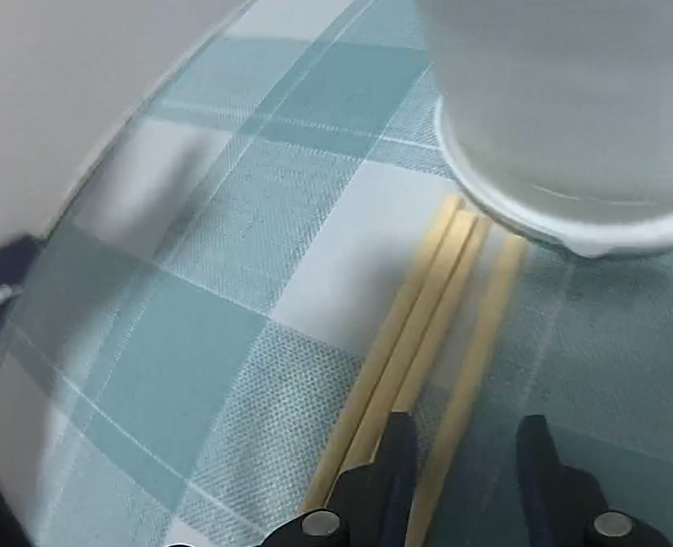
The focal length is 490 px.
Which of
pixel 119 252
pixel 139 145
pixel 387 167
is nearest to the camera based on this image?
pixel 387 167

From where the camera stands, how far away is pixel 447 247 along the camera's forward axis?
0.156m

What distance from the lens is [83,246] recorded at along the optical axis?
22.8cm

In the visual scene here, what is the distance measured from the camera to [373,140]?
19.3 centimetres

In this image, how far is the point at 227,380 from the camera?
0.533ft

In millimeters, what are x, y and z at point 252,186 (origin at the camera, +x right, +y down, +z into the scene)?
(-36, -36, 203)

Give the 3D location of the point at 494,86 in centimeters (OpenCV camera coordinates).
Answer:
(3.2, -4.1, 9.7)

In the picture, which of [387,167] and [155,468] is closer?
[155,468]

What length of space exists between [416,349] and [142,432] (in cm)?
10.6

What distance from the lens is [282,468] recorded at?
141 mm

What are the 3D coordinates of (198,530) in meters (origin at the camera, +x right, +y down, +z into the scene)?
(-0.050, 0.080, 0.141)

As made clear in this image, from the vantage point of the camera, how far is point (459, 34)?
3.62 inches

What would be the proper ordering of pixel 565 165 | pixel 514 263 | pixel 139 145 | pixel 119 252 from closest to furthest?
pixel 565 165
pixel 514 263
pixel 119 252
pixel 139 145

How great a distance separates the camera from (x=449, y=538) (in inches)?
4.50

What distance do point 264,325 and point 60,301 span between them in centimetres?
12.4

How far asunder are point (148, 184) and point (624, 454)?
9.04 inches

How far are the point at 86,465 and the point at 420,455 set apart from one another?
13.5 centimetres

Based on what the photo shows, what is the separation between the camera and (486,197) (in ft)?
0.480

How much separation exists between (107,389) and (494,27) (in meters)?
0.182

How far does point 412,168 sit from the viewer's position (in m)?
0.179

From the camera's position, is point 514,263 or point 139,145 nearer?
point 514,263

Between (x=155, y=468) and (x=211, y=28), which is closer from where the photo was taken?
(x=155, y=468)

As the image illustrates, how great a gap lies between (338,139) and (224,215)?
5.6 centimetres
